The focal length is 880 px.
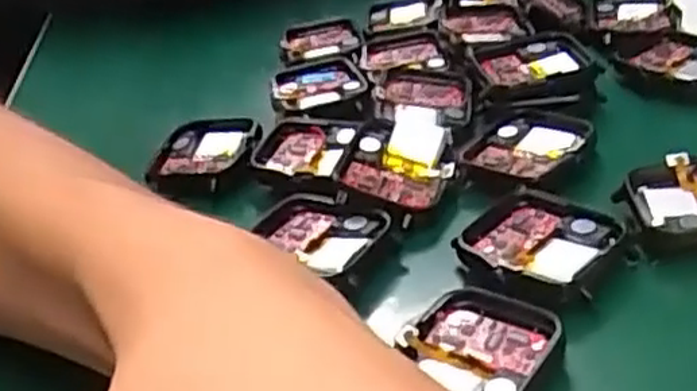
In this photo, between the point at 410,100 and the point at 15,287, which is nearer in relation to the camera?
the point at 15,287

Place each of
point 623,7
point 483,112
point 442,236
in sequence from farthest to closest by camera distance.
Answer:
point 623,7
point 483,112
point 442,236

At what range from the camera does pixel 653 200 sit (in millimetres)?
264

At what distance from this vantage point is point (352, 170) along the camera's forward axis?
290mm

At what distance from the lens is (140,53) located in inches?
20.61

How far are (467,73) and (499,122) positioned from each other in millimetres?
36

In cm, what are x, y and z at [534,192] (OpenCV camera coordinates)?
(5.8, -0.1, 27.0)

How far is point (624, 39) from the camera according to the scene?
35.7 centimetres

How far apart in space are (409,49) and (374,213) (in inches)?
5.17

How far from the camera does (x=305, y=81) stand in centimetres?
37.4

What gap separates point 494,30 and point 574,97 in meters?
0.066

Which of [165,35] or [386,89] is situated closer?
[386,89]

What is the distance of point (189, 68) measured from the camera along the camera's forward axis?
52.6 cm

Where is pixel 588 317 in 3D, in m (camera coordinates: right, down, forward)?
(0.066, 0.033, 0.236)

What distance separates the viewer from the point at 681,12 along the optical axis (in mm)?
369

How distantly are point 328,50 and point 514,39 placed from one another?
90mm

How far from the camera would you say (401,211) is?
27.6 centimetres

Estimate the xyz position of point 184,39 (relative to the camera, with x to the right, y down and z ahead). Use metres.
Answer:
(-0.094, -0.090, 0.511)

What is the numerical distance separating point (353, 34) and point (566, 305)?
20.7 cm

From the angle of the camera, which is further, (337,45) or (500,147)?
(337,45)

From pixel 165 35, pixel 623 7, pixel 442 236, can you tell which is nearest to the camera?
pixel 442 236

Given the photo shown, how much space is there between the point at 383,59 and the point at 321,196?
0.370ft

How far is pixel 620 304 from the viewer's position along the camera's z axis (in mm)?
240
